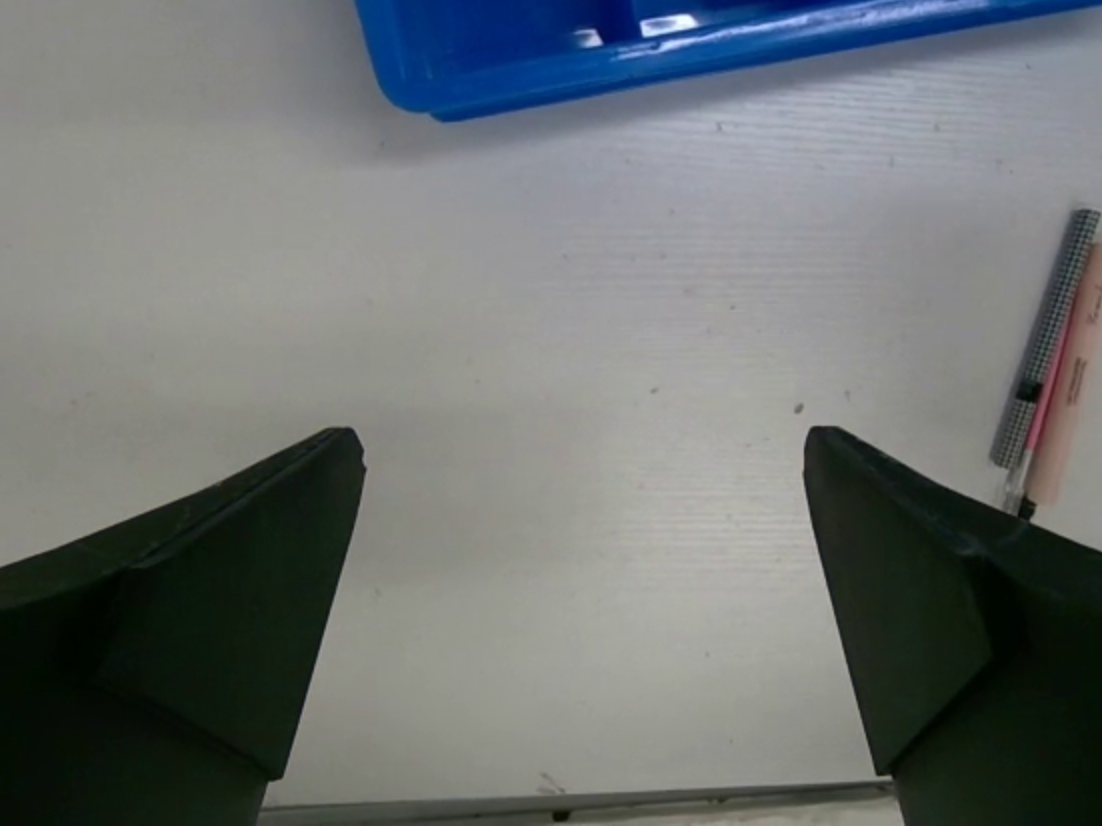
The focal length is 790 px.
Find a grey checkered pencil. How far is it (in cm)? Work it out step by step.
Pixel: (1085, 225)
Opposite edges: (1001, 467), (1089, 211)
Span in the image = √((1089 - 1001)² + (467 - 211)²) = 271 px
True span ≈ 12.9 cm
Distance = focal length × true span / span in the image = 790 × 12.9 / 271 = 37.6 cm
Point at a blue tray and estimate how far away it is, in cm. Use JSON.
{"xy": [519, 11], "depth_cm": 32.9}
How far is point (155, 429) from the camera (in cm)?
35.4
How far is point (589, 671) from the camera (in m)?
0.393
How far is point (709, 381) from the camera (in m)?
0.370
